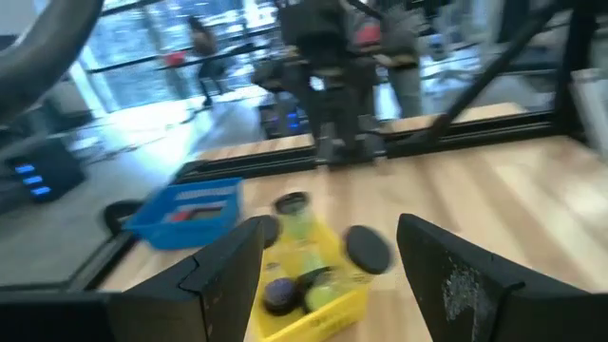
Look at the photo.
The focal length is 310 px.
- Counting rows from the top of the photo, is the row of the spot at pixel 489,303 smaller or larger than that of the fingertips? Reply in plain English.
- The row number is larger for the spot at pixel 489,303.
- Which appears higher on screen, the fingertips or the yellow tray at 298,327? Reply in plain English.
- In the picture, the fingertips appear higher than the yellow tray at 298,327.
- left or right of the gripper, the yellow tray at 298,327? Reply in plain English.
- To grasp the yellow tray at 298,327, the jaws have to slide left.
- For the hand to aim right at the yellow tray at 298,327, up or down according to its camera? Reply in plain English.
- Going by the hand-eye camera, the hand must shift toward the yellow tray at 298,327 down.
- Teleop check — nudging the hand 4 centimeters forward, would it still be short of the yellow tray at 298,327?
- yes
